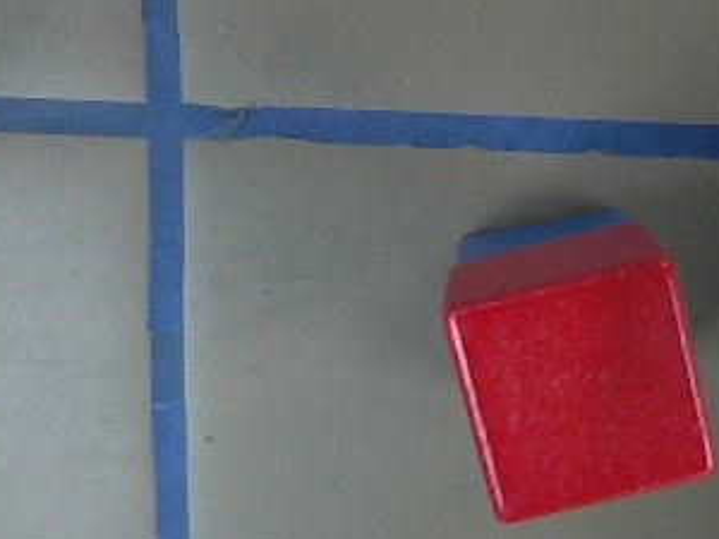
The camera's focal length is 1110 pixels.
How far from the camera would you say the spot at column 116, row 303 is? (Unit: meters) Approximately 0.335 m.
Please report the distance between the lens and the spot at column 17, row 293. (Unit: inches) Approximately 13.3 in.
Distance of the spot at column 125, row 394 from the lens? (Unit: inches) Approximately 13.4 in.
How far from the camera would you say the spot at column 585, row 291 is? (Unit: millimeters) Approximately 225 mm.
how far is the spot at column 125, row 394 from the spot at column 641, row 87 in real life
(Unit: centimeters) Approximately 17.5 cm.
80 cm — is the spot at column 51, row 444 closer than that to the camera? Yes.
